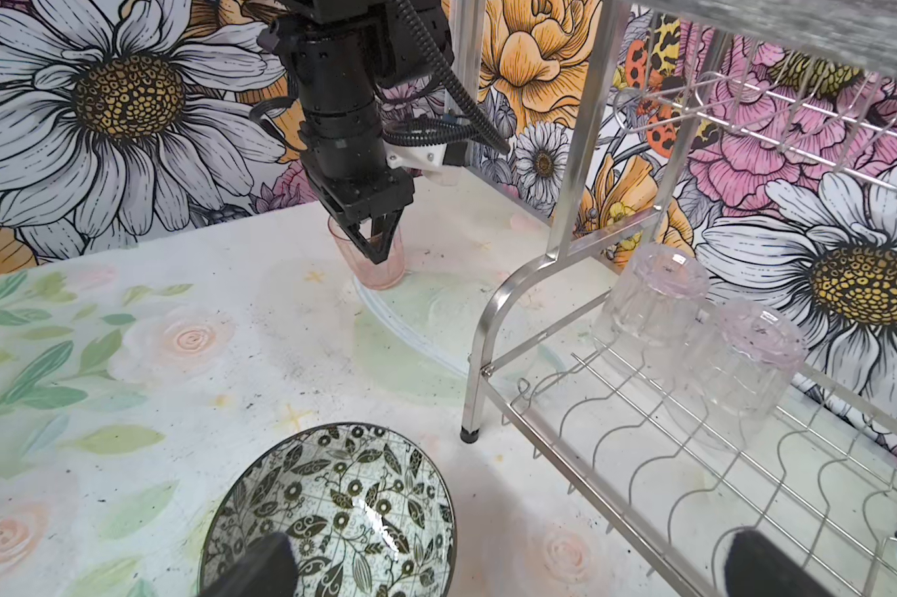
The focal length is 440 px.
In a left-to-right scan of the image, is the dish rack at (810, 484) met before or after the midpoint?

after

Which side edge of the frame is the dish rack at (810, 484) farthest from: left or right?

left

